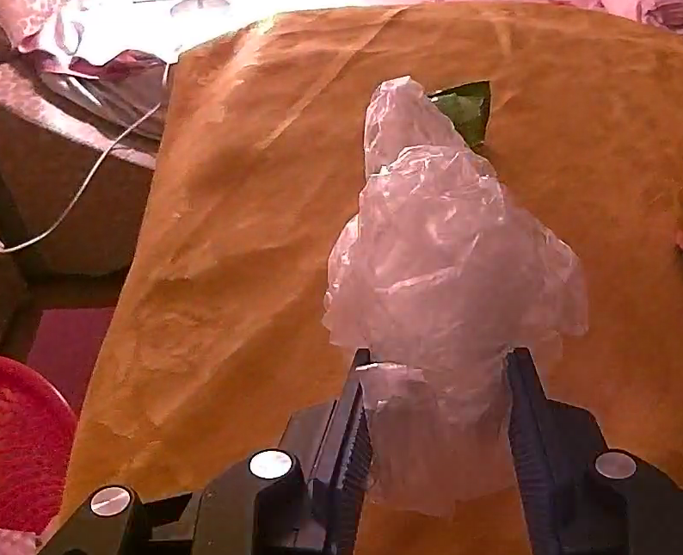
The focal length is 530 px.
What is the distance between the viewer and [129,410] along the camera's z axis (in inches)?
6.52

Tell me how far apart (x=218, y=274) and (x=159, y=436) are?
70 mm

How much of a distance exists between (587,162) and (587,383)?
13.5 centimetres

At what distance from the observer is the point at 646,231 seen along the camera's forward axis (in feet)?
0.704

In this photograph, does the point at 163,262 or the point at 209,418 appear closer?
the point at 209,418

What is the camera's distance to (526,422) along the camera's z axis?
89 mm

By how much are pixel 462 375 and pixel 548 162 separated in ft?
0.593

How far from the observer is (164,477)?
15.0 cm

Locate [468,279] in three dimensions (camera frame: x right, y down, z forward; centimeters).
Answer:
(2.6, 0.0, 10.6)

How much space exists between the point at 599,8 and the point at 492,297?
97.6cm

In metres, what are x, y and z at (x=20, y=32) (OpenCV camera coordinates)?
(-0.606, -0.416, 0.761)

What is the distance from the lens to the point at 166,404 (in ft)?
0.546

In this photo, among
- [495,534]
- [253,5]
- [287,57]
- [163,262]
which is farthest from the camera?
[253,5]

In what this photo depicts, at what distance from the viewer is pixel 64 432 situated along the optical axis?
8.80 inches

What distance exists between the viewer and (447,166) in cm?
12.3

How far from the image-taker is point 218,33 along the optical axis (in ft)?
2.547

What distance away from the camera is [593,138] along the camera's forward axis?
265 millimetres

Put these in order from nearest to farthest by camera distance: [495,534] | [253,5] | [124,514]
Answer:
[124,514]
[495,534]
[253,5]

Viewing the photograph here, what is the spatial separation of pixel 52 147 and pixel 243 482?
2.868ft

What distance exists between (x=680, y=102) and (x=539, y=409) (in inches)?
12.65

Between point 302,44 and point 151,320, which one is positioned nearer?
point 151,320

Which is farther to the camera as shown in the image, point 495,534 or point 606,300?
point 606,300

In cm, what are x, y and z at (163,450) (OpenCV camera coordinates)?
(-5.7, 5.4, 15.6)
